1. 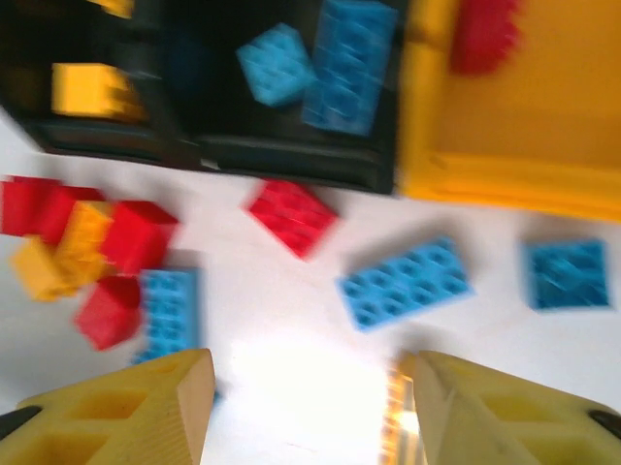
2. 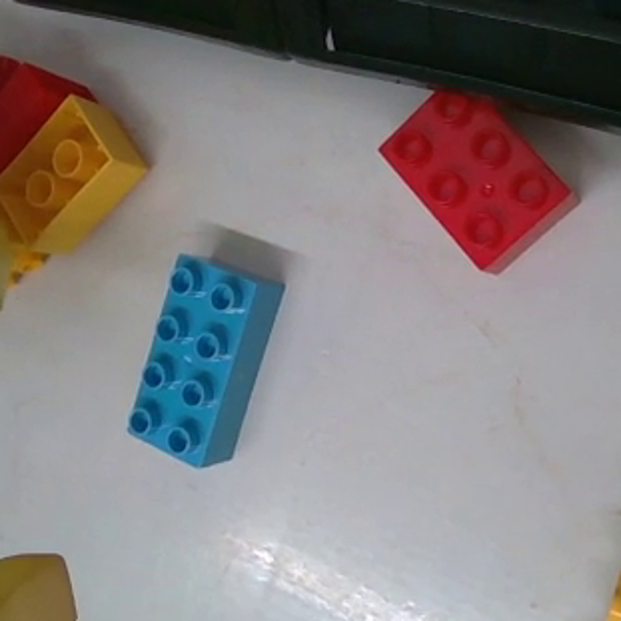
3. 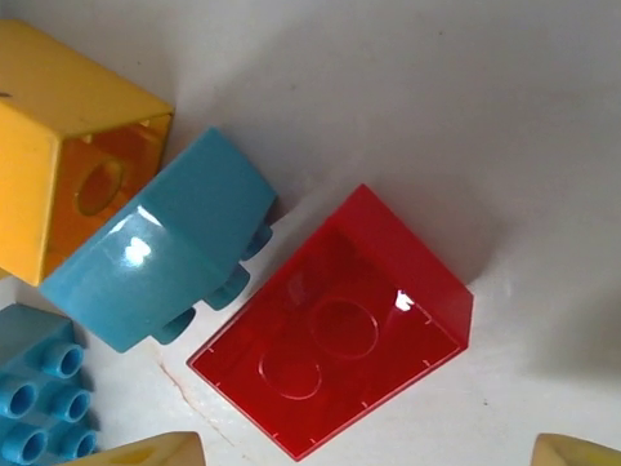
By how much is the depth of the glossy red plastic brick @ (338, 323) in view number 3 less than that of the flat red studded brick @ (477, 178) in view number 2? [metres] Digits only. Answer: 0.121
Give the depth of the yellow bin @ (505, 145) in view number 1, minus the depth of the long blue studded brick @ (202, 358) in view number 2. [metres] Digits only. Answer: -0.051
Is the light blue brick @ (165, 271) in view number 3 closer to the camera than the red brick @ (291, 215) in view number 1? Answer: yes
